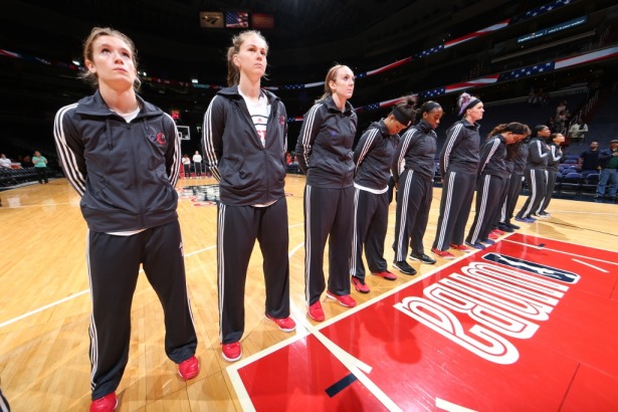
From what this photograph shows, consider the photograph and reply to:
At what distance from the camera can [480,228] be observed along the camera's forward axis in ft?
13.2

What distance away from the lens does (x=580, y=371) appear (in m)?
1.66

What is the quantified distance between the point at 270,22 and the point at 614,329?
63.7 ft

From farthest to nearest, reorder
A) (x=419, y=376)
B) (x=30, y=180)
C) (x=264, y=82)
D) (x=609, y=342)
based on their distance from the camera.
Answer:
(x=264, y=82), (x=30, y=180), (x=609, y=342), (x=419, y=376)

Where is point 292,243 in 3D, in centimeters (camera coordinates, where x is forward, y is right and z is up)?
(423, -26, -60)

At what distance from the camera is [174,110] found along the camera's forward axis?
2381cm

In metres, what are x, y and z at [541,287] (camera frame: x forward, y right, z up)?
(2.70, 2.38, -0.84)

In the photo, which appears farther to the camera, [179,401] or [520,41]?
[520,41]

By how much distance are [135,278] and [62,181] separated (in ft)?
58.0

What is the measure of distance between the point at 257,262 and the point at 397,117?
2.41 m

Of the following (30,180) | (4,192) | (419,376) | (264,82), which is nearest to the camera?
(419,376)

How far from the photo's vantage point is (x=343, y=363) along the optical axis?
1715 millimetres

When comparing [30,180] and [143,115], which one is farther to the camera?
[30,180]

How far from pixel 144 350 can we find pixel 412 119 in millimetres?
2924

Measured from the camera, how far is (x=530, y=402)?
145 centimetres

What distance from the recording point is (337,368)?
1.68 m

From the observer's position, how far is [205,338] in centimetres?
202

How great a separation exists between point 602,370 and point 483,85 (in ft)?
52.8

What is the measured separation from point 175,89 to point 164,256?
26771 millimetres

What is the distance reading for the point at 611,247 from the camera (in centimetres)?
392

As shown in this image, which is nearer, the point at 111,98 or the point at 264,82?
the point at 111,98

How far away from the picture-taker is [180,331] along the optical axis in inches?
63.7

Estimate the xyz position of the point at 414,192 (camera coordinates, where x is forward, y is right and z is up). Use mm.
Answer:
(3145, 1258, 162)
